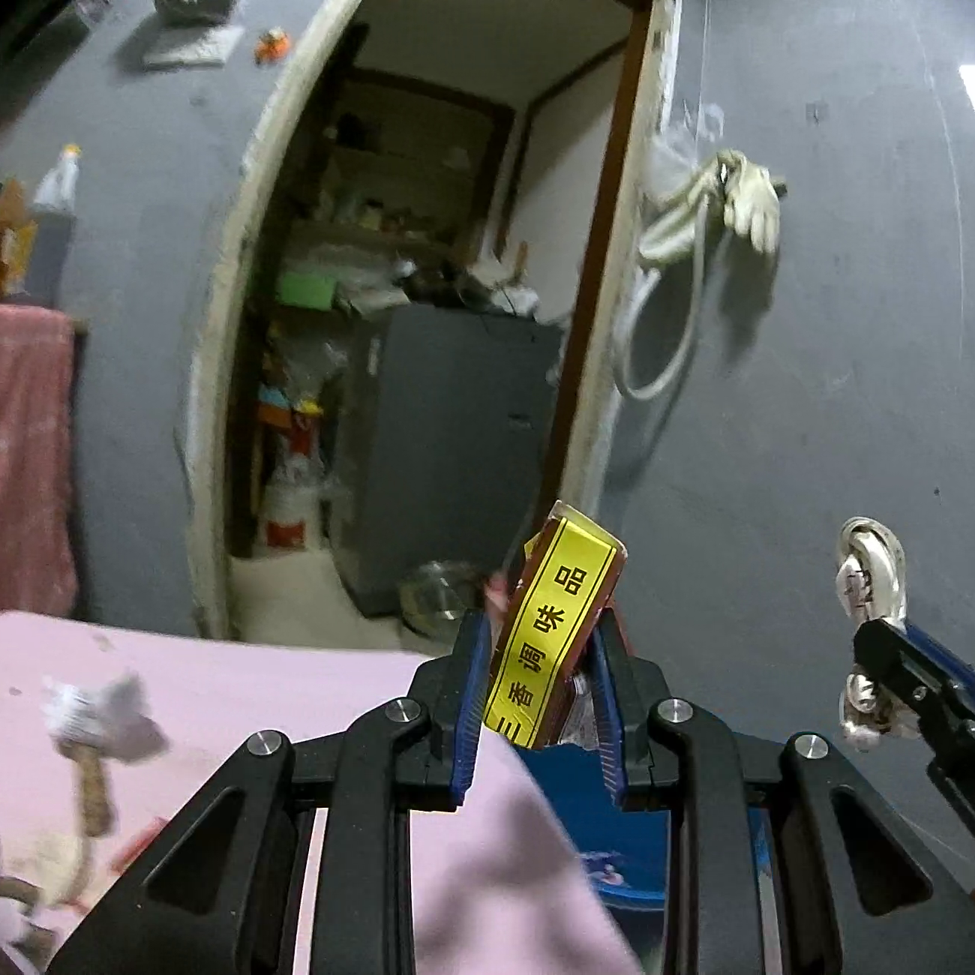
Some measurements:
[INFO] range the pink-covered table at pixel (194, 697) to the torn seasoning packet at pixel (558, 634) (centimeters): 27.4
[INFO] the torn seasoning packet physical width (centimeters): 2.2
[INFO] the pink-covered table distance to camera (centimeters): 22.3
